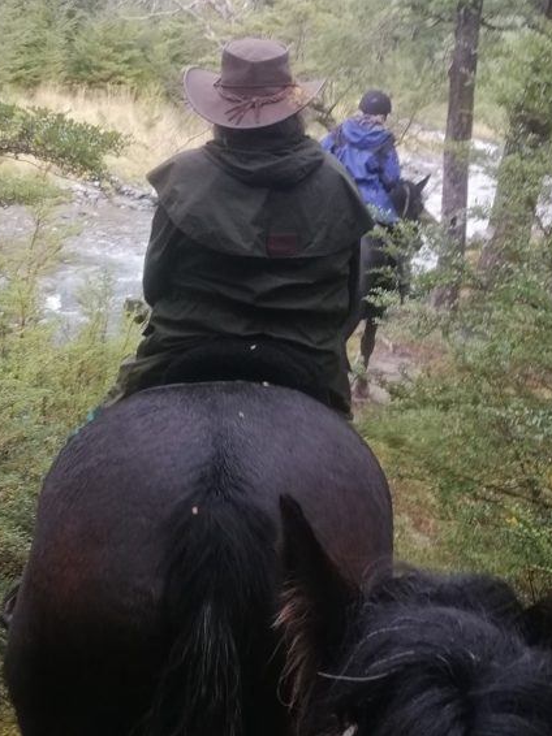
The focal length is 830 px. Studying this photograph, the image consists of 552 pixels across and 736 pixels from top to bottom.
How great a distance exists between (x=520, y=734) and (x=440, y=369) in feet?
12.4

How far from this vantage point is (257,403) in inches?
92.4

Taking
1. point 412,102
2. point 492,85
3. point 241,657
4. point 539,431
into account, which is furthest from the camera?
point 412,102

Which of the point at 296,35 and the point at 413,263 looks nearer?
the point at 413,263

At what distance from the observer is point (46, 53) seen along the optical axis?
1944cm

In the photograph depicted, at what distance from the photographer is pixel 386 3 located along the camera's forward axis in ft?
36.4

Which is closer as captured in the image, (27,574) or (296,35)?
(27,574)

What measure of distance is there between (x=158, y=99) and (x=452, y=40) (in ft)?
29.7

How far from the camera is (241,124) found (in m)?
2.92

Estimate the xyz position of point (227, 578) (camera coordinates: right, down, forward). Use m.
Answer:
(-0.11, 0.48, 1.91)

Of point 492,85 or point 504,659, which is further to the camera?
point 492,85

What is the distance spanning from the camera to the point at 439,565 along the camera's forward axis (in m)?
4.73

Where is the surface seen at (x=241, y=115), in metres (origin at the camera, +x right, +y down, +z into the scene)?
(-0.12, -0.92, 2.96)

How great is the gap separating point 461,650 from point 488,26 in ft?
30.8

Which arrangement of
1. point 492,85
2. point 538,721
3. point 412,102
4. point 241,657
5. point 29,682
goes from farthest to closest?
point 412,102, point 492,85, point 29,682, point 241,657, point 538,721

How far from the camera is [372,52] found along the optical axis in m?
12.0

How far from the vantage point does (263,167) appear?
2.79 meters

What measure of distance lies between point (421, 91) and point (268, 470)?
37.9 ft

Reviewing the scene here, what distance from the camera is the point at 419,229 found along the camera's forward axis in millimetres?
4336

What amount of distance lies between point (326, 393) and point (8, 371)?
3189 mm

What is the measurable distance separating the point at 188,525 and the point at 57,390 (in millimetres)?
4102

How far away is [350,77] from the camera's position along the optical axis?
12.4 meters

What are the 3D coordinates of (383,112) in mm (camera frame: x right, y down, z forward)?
(983, -2343, 7447)
